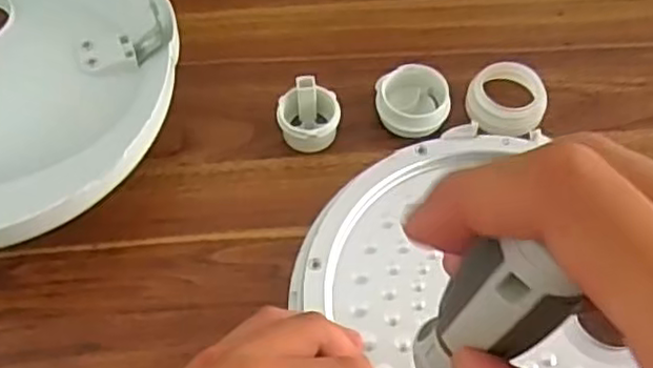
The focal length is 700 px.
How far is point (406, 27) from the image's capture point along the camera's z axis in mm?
460

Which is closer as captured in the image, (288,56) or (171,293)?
(171,293)

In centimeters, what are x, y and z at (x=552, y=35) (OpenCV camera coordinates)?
(14.6, -9.6, 45.6)

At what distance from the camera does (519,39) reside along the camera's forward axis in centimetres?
45.4

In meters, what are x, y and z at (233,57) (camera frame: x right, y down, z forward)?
(-0.058, -0.079, 0.438)

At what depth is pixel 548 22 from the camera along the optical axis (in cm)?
46.1

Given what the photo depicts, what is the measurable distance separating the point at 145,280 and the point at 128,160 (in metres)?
0.065

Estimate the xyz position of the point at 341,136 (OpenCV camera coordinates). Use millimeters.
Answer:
(9, -28, 409)

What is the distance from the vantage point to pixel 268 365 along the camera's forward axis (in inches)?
10.20

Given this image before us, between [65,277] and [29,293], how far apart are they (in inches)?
0.76

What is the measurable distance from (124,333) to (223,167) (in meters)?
0.108

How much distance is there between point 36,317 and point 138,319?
5.2cm

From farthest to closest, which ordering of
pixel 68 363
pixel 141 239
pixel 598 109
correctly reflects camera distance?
pixel 598 109
pixel 141 239
pixel 68 363

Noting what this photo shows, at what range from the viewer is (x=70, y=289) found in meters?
0.361

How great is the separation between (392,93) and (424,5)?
9.3 centimetres

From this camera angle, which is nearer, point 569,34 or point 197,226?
point 197,226

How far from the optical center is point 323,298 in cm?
33.9

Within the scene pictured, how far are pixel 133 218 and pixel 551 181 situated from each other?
292 millimetres

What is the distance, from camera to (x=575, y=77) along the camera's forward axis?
1.444 ft

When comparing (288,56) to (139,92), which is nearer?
(139,92)

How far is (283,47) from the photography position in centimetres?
44.5

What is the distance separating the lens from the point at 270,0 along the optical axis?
1.536 feet

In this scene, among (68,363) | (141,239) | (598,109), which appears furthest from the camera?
(598,109)
